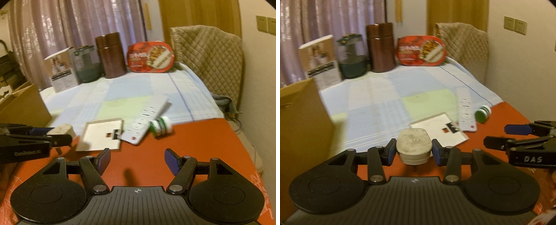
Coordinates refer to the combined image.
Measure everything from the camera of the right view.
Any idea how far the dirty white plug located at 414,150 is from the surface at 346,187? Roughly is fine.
9 centimetres

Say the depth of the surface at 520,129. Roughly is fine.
18 centimetres

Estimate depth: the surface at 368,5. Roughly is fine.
90 centimetres

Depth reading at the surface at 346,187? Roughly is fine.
5 centimetres

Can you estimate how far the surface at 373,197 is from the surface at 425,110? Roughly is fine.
26 centimetres

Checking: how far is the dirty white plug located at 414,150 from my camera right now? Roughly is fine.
13 centimetres

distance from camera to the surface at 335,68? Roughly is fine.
38 centimetres

